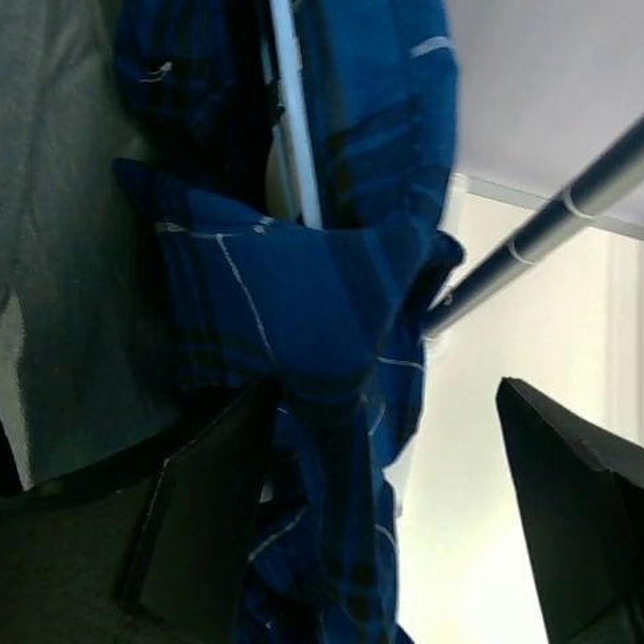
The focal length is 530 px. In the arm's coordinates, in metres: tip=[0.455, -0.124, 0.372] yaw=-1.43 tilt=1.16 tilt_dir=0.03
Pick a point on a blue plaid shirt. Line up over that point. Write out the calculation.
Blue plaid shirt: at (319, 309)
Where the gripper would land: (291, 449)
Error right in the image ≈ -0.024 m (measured parallel to the ground, though from here the point appears right of the landing spot)
Error up in the image ≈ 0.013 m
Image right, in the arm's axes = (cos(yaw), sin(yaw)) = (cos(-1.43), sin(-1.43)) = (0.140, -0.990)
Image up, in the arm's axes = (-sin(yaw), cos(yaw)) = (0.990, 0.140)
Move = error right · image right + error up · image up = -0.024 · (0.140, -0.990) + 0.013 · (0.990, 0.140) = (0.010, 0.026) m
Goal = tip + move = (0.455, -0.124) + (0.010, 0.026) = (0.465, -0.098) m
Length of the move = √(0.010² + 0.026²) = 0.028 m
Already lined up (within 0.02 m)? 0.028 ≥ 0.02, so no
